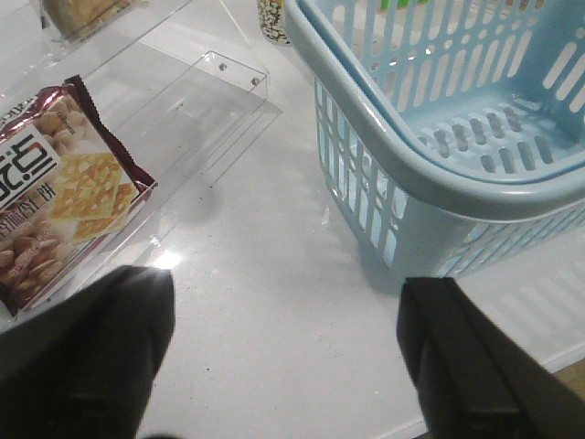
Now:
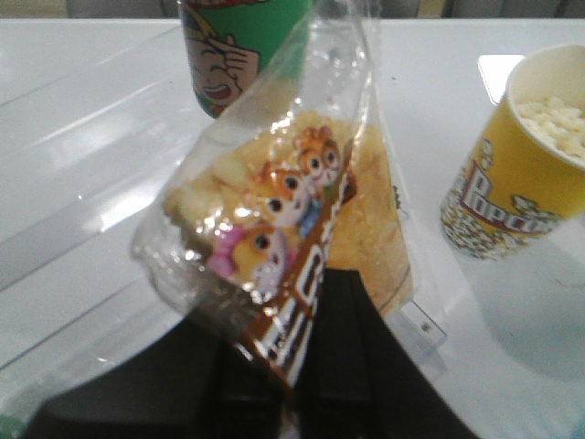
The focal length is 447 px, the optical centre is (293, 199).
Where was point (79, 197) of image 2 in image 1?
out of view
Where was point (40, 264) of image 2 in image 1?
out of view
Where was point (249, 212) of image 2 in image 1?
out of view
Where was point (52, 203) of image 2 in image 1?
out of view
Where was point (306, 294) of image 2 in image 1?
out of view
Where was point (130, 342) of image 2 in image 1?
hidden
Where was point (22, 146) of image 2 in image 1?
out of view
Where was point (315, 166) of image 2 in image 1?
out of view
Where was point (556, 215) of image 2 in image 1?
out of view
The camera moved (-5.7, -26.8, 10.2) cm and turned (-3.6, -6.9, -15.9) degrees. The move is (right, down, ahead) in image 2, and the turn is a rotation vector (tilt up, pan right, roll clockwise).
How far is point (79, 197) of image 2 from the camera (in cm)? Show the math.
Same point in image 1: out of view, so can't triangulate
Depth ≈ 44.9 cm
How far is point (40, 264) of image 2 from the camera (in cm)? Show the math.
Same point in image 1: out of view, so can't triangulate
Depth ≈ 41.1 cm
